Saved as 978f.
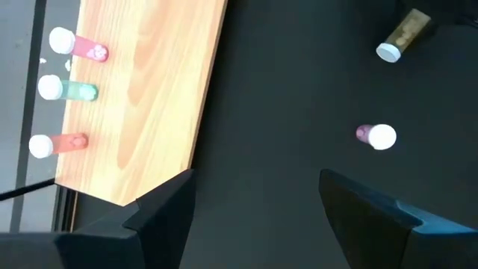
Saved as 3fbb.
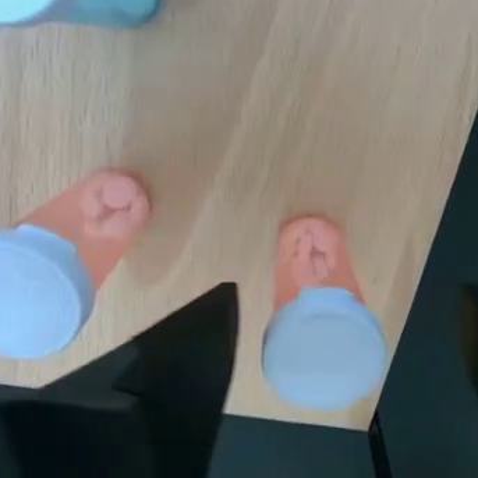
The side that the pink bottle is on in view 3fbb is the right.
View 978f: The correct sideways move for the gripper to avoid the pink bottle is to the right.
